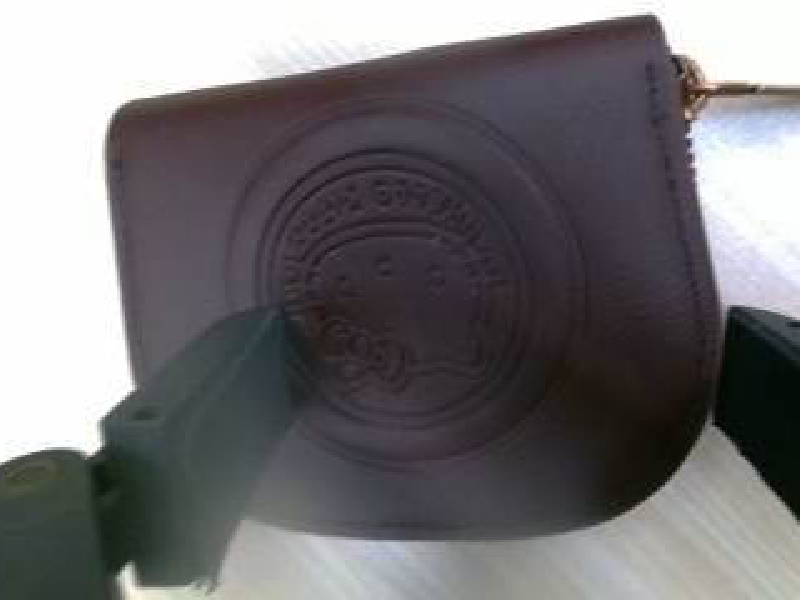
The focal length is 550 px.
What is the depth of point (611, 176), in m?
0.084
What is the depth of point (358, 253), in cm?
9.2
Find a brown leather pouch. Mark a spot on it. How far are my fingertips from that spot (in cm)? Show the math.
Where the fingertips would meet: pixel (497, 331), depth ≈ 11.2 cm
Brown leather pouch: pixel (433, 193), depth ≈ 8.8 cm
Ahead = object depth - fingertip depth = 8.8 - 11.2 = -2.4 cm
Right of the fingertips ≈ -1.2 cm
Down from the fingertips ≈ -2.4 cm
Straight-line distance = sqrt(ahead^2 + right^2 + down^2) = sqrt((-2.4)^2 + (-1.2)^2 + (-2.4)^2) = 3.6 cm
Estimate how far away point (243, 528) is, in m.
0.144
